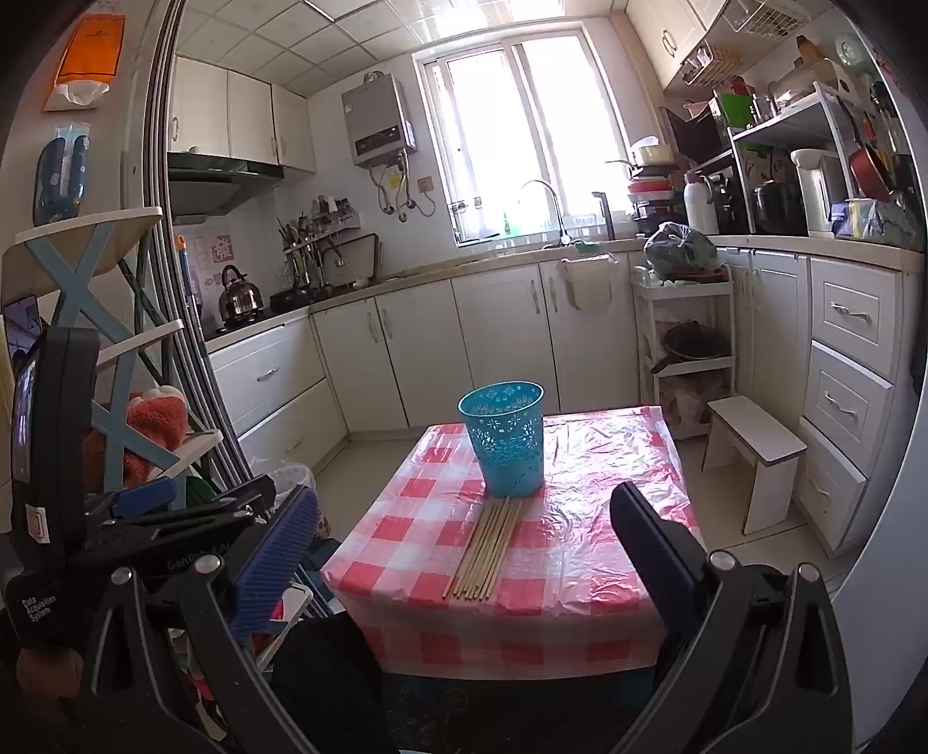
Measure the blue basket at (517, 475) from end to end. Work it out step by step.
Actual size: about 19.2 cm
Edges: (500, 383), (501, 497)
Apparent size = sqrt((501 - 500)^2 + (497 - 383)^2) = 114 px
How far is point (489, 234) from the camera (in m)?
1.903
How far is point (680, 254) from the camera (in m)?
0.963
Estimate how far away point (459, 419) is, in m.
1.686
